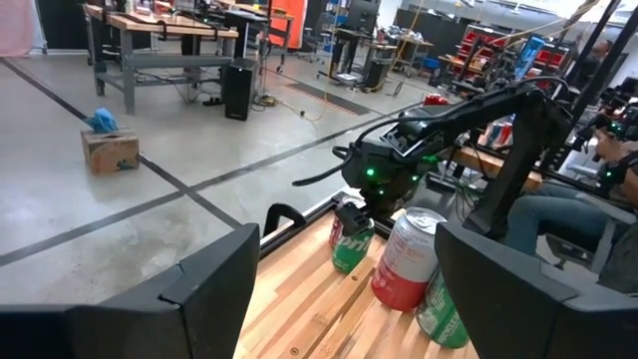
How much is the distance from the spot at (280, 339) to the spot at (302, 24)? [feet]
Around 20.4 feet
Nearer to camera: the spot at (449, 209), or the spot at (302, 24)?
The spot at (449, 209)
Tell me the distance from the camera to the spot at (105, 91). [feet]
Around 11.8 feet
